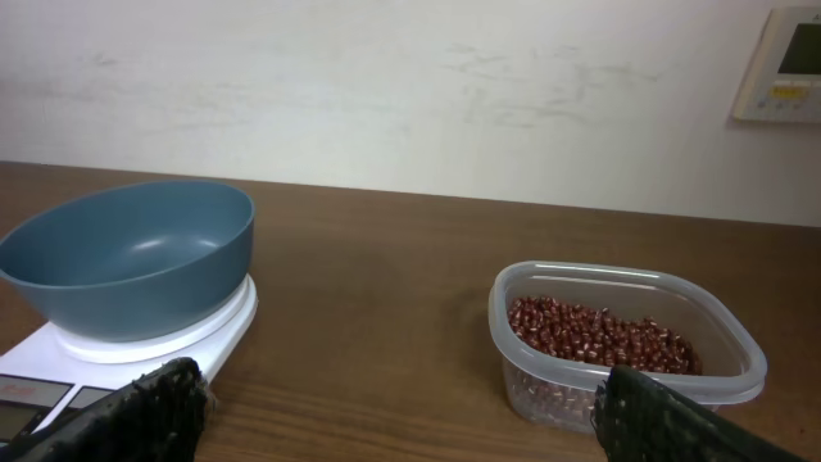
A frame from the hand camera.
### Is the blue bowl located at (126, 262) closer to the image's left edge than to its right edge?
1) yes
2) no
1) yes

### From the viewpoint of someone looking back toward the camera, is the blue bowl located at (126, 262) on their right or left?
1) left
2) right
2) right

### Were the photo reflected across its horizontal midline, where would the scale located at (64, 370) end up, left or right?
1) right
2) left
2) left

